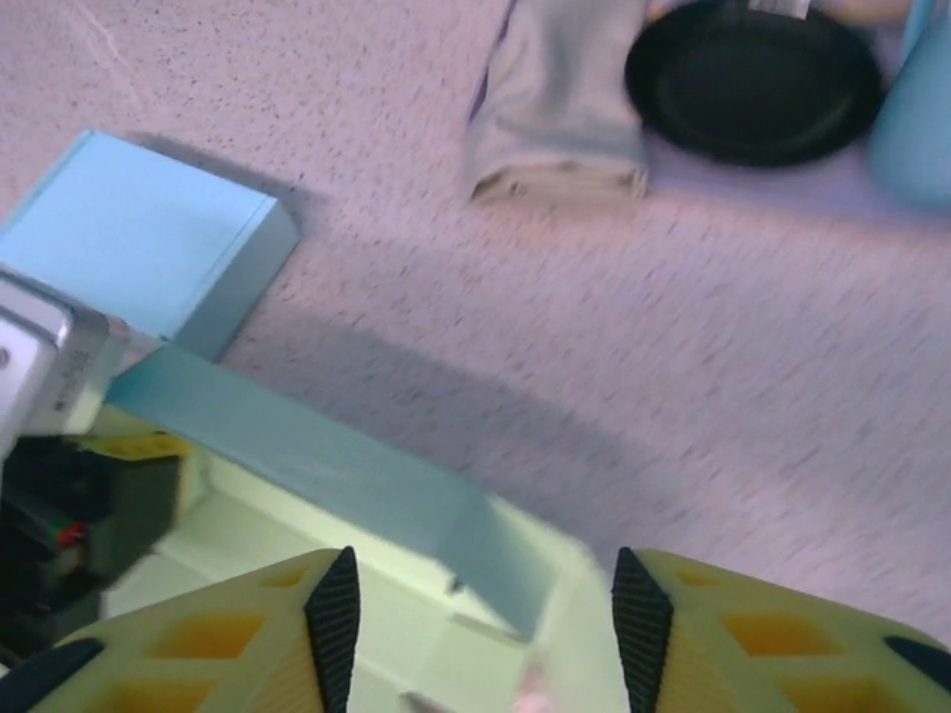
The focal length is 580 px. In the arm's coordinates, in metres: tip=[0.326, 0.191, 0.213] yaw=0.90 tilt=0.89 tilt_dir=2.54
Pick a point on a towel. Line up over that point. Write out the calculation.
Towel: at (553, 132)
Where the gripper would land: (513, 604)
Offset right in the picture: about 0.029 m
Offset up in the picture: about 0.253 m
Picture right, in the arm's axes = (cos(yaw), sin(yaw)) = (cos(0.90), sin(0.90)) = (0.622, 0.783)
Picture up, in the arm's axes = (-sin(yaw), cos(yaw)) = (-0.783, 0.622)
Move = offset right * picture right + offset up * picture up = 0.029 * (0.622, 0.783) + 0.253 * (-0.783, 0.622) = (-0.180, 0.180) m
New position = tip + move = (0.326, 0.191) + (-0.180, 0.180) = (0.146, 0.371) m
Length of the move = sqrt((-0.180)^2 + 0.180^2) = 0.255 m
Lined up before moving (within 0.02 m)? 0.255 >= 0.02, so no
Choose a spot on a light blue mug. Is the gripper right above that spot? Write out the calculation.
Light blue mug: at (910, 147)
Where the gripper would land: (513, 604)
Offset right in the picture: about 0.208 m
Offset up in the picture: about 0.215 m
Picture right, in the arm's axes = (cos(yaw), sin(yaw)) = (cos(0.90), sin(0.90)) = (0.622, 0.783)
Picture up, in the arm's axes = (-sin(yaw), cos(yaw)) = (-0.783, 0.622)
Move = offset right * picture right + offset up * picture up = 0.208 * (0.622, 0.783) + 0.215 * (-0.783, 0.622) = (-0.039, 0.297) m
New position = tip + move = (0.326, 0.191) + (-0.039, 0.297) = (0.287, 0.488) m
Length of the move = sqrt((-0.039)^2 + 0.297^2) = 0.300 m
Lined up (within 0.02 m)? 0.300 >= 0.02, so no
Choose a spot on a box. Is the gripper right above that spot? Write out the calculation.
Box: at (167, 245)
Where the gripper would land: (513, 604)
Offset right in the picture: about -0.192 m
Offset up in the picture: about 0.189 m
Picture right, in the arm's axes = (cos(yaw), sin(yaw)) = (cos(0.90), sin(0.90)) = (0.622, 0.783)
Picture up, in the arm's axes = (-sin(yaw), cos(yaw)) = (-0.783, 0.622)
Move = offset right * picture right + offset up * picture up = -0.192 * (0.622, 0.783) + 0.189 * (-0.783, 0.622) = (-0.267, -0.033) m
New position = tip + move = (0.326, 0.191) + (-0.267, -0.033) = (0.059, 0.158) m
Length of the move = sqrt((-0.267)^2 + (-0.033)^2) = 0.269 m
Lined up (within 0.02 m)? 0.269 >= 0.02, so no
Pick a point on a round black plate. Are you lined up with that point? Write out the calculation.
Round black plate: at (740, 85)
Where the gripper would land: (513, 604)
Offset right in the picture: about 0.149 m
Offset up in the picture: about 0.301 m
Picture right, in the arm's axes = (cos(yaw), sin(yaw)) = (cos(0.90), sin(0.90)) = (0.622, 0.783)
Picture up, in the arm's axes = (-sin(yaw), cos(yaw)) = (-0.783, 0.622)
Move = offset right * picture right + offset up * picture up = 0.149 * (0.622, 0.783) + 0.301 * (-0.783, 0.622) = (-0.143, 0.304) m
New position = tip + move = (0.326, 0.191) + (-0.143, 0.304) = (0.183, 0.495) m
Length of the move = sqrt((-0.143)^2 + 0.304^2) = 0.336 m
Lined up (within 0.02 m)? 0.336 >= 0.02, so no
